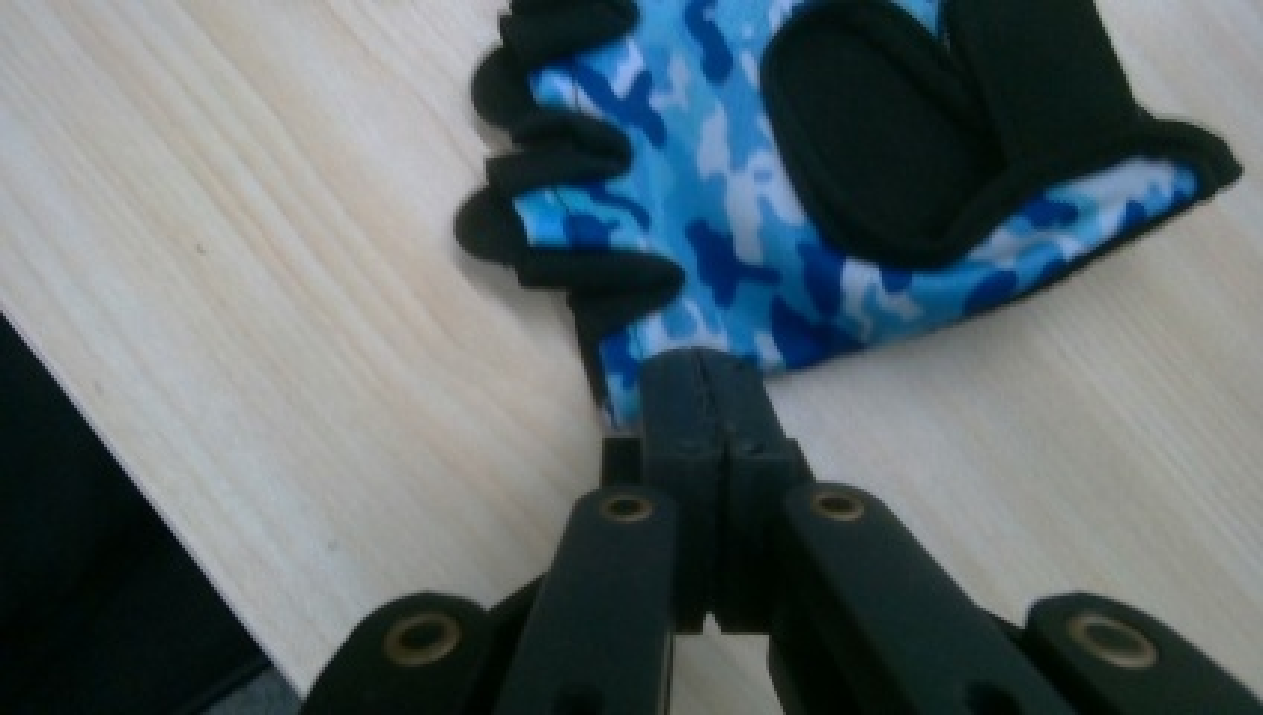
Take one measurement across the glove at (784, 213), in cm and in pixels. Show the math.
Real size ≈ 12.3 cm
Edges: (460, 213), (1175, 213)
Apparent size = 1175 − 460 = 715 px
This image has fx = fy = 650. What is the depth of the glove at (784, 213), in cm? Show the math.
Distance from the camera = focal length × real size ÷ apparent size = 650 × 12.3 ÷ 715 = 11.2 cm
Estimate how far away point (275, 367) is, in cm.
10.8
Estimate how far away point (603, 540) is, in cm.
7.0
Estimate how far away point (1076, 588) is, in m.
0.12
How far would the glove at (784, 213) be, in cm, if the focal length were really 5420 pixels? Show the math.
Distance from the camera = focal length × real size ÷ apparent size = 5420 × 12.3 ÷ 715 = 93.2 cm
